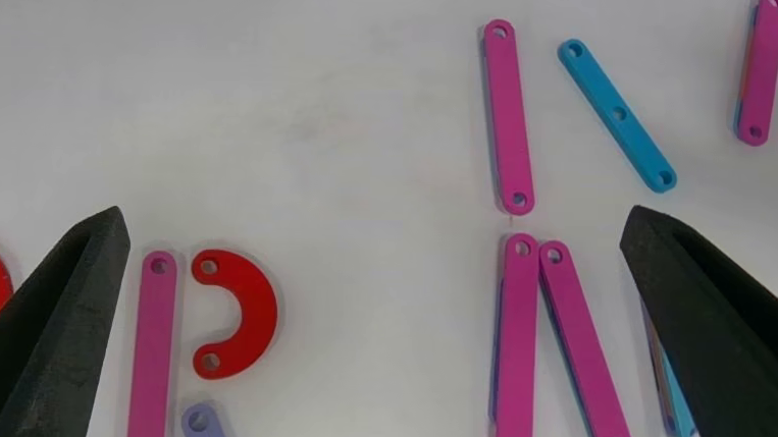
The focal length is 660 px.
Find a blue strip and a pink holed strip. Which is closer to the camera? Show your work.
Blue strip: at (607, 101), depth: about 42.9 cm
Pink holed strip: at (154, 338), depth: about 33.7 cm
Depths: 33.7 < 42.9
Answer: pink holed strip
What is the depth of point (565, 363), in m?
0.38
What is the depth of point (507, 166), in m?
0.40
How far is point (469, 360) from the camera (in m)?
0.37
